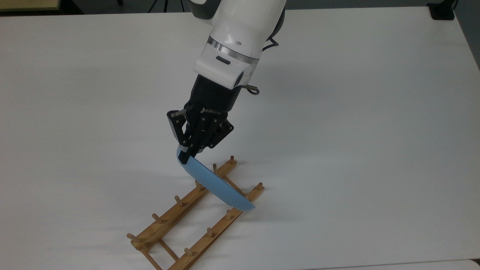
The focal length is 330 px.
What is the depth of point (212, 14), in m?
0.514
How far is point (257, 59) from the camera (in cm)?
51.6
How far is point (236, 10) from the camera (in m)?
0.474
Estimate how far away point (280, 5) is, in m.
0.484
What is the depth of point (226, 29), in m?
0.489
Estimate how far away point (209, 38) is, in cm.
51.1
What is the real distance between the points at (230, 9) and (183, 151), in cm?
25.1
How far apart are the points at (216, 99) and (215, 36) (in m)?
0.094
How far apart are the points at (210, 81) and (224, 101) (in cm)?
3.9
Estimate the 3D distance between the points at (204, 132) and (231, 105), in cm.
7.8
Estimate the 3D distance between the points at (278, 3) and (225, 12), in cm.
7.7
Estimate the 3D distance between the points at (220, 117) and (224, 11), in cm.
17.7
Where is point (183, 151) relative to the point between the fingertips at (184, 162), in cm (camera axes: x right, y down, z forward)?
0.2, -2.1, -2.1
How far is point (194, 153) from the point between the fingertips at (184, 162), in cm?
3.1
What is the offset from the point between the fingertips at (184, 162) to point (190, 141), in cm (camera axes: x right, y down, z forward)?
1.5, -3.9, -3.4
